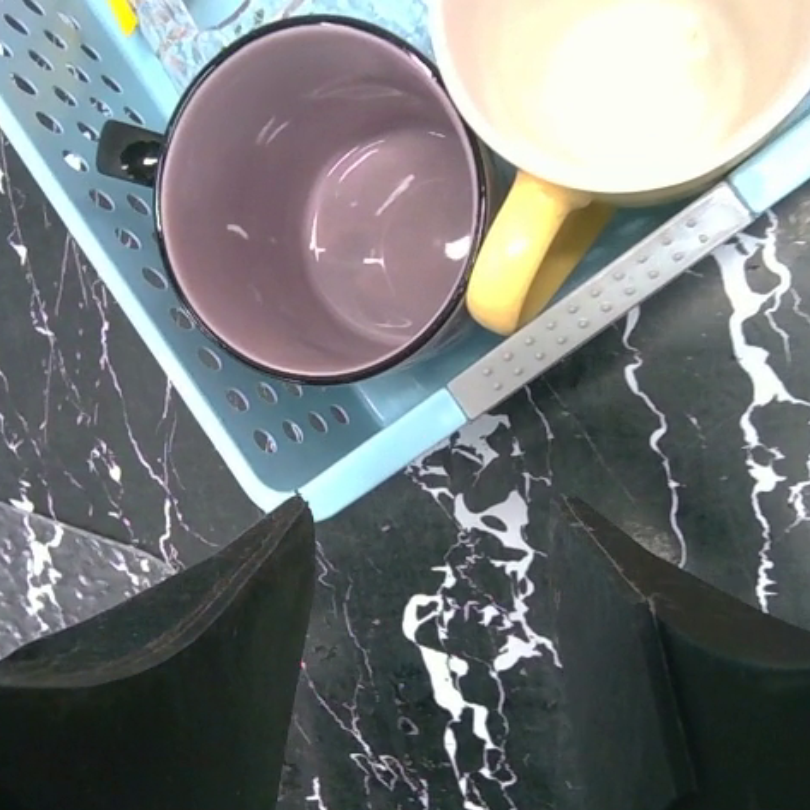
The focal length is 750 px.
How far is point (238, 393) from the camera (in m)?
0.220
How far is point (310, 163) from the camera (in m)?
0.235
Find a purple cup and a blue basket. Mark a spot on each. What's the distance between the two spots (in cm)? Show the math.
Purple cup: pixel (315, 166), depth ~ 23.8 cm
Blue basket: pixel (315, 444), depth ~ 23.7 cm
Offset in the image plane ~ 8.9 cm
Depth offset = 23.8 - 23.7 = 0.1 cm
Straight-line distance = sqrt(offset in the image plane**2 + depth offset**2) = sqrt(8.9**2 + 0.1**2) = 8.9 cm
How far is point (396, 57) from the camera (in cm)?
17.2
